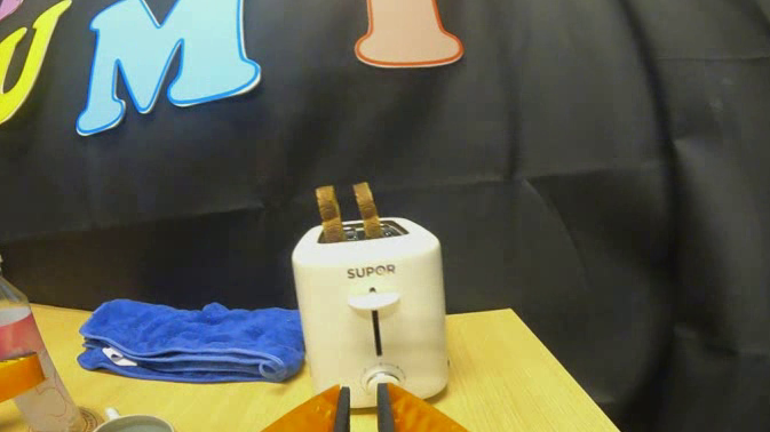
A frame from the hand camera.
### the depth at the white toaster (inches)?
approx. 10.4 in

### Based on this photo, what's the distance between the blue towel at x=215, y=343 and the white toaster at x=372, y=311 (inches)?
approx. 8.7 in

